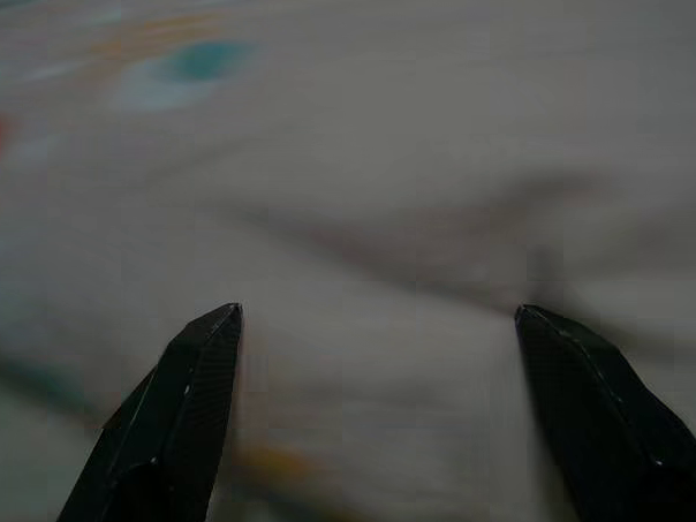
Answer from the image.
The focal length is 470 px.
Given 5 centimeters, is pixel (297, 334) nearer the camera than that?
nope

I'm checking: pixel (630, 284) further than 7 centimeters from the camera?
yep

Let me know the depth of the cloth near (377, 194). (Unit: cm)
around 11.3 centimeters

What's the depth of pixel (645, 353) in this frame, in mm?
around 97 millimeters

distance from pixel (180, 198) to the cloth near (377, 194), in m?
around 0.057 meters

